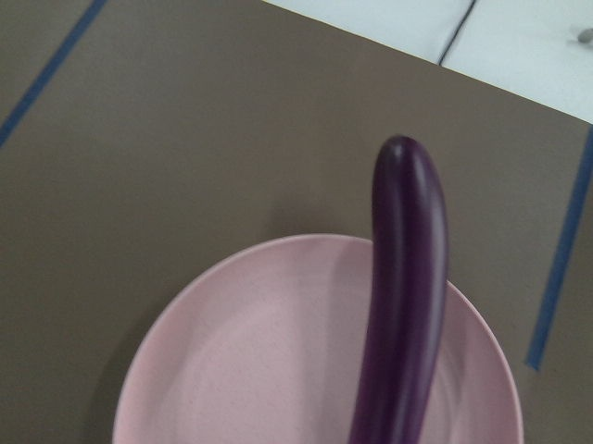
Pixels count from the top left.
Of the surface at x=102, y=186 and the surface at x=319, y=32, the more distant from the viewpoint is the surface at x=319, y=32.
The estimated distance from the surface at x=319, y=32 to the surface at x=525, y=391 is 0.292m.
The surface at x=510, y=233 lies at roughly 0.310m from the camera.
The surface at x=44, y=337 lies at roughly 0.266m from the camera.
